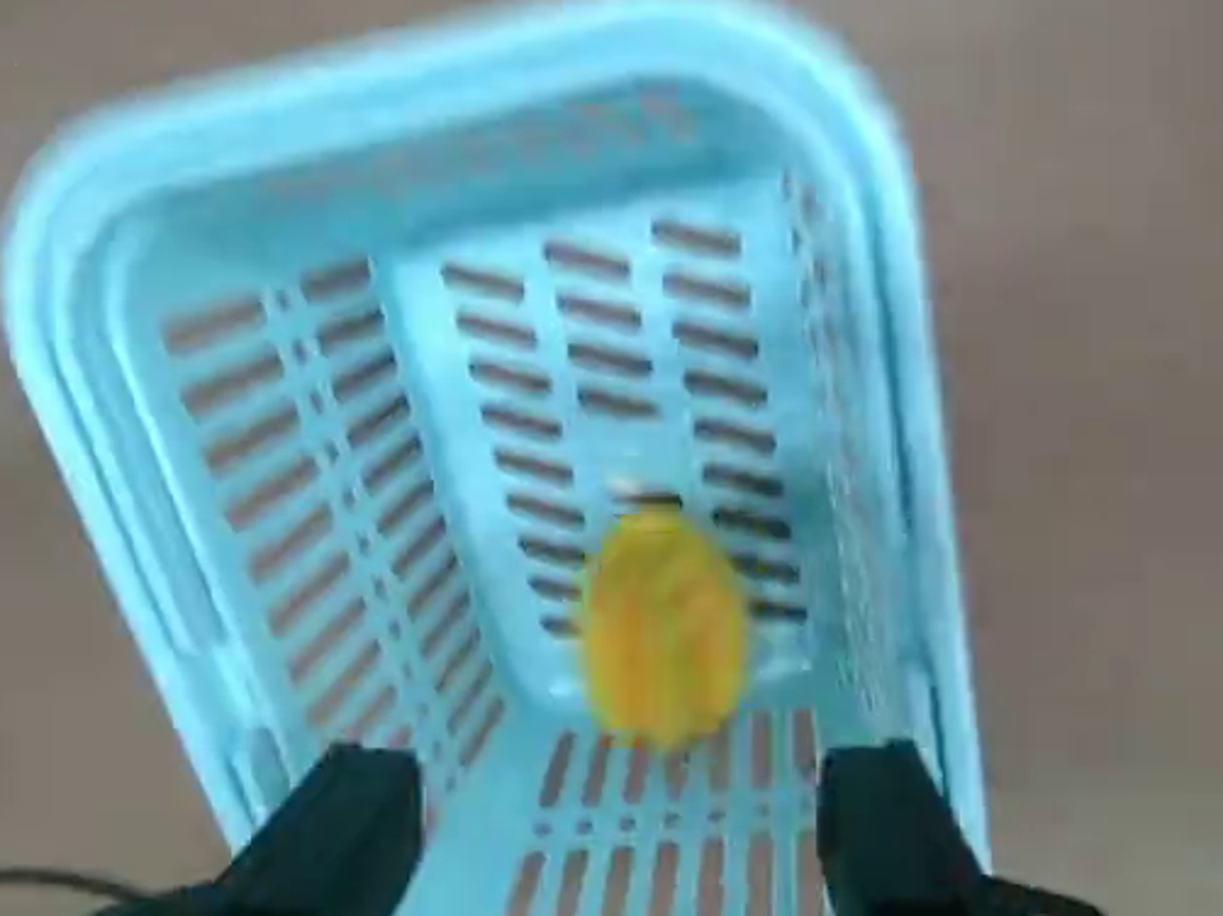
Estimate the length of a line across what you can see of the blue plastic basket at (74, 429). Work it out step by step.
Physical size ≈ 23.5 cm
Edge pixels: (109, 585), (952, 487)
Size in pixels = √((952 - 109)² + (585 - 487)²) = 849 px
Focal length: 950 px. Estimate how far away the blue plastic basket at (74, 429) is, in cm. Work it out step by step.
Distance from the camera = focal length × physical size / size in pixels = 950 × 23.5 / 849 = 26.3 cm
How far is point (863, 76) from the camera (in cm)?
36.5
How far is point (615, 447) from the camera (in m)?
0.426
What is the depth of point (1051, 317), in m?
0.391
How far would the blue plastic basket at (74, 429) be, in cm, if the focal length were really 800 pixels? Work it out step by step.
Distance from the camera = focal length × physical size / size in pixels = 800 × 23.5 / 849 = 22.1 cm
